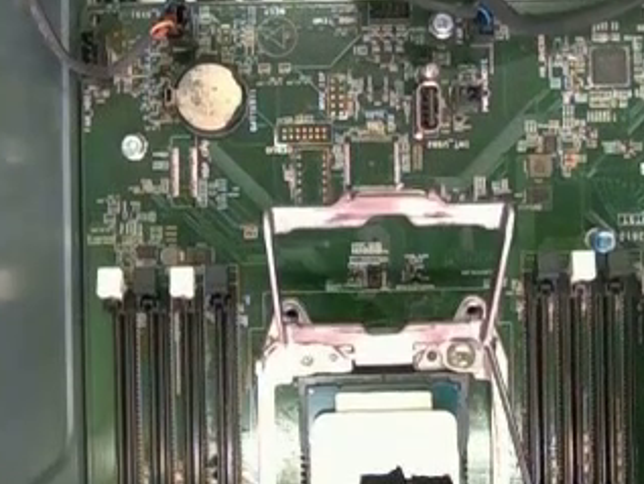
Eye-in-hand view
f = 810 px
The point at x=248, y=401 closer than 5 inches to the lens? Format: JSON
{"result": false}

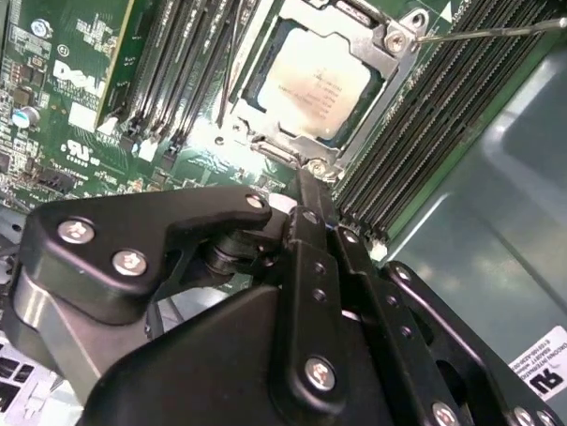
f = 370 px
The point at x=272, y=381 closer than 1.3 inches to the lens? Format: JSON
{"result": false}

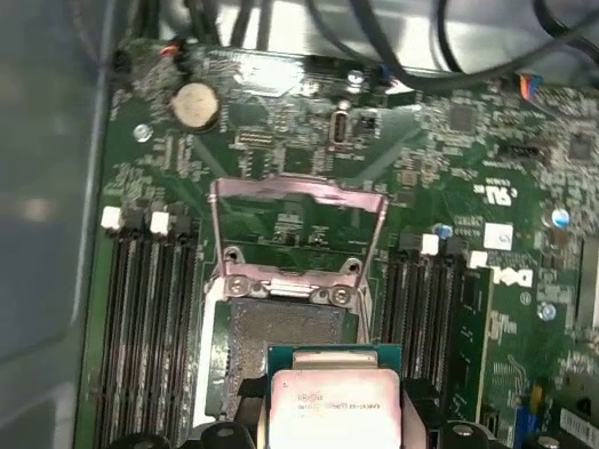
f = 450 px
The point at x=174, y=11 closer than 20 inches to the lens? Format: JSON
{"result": true}

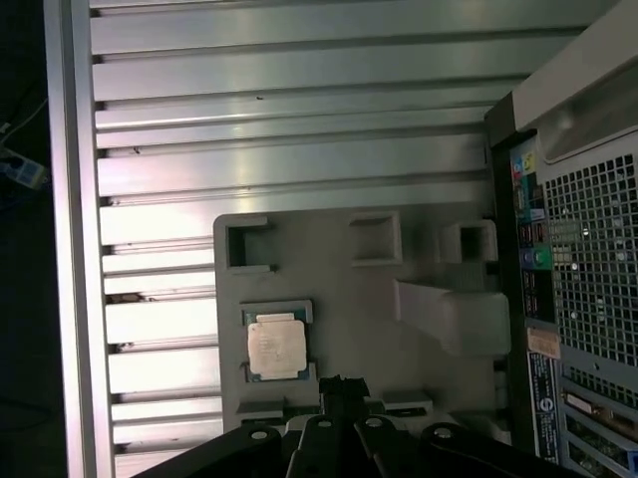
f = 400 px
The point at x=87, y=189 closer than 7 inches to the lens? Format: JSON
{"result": false}

